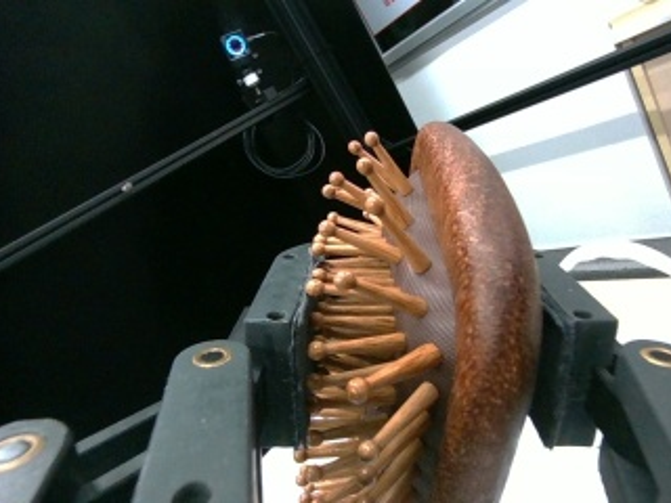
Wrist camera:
I'd like the distance from the camera to the point at (250, 286). Measure in feet.
4.7 ft
depth from camera for the point at (166, 355)
Measure in feet.
4.2 ft
Judging from the image, how far is the point at (166, 355) from the point at (667, 292) in feet?
3.9 ft
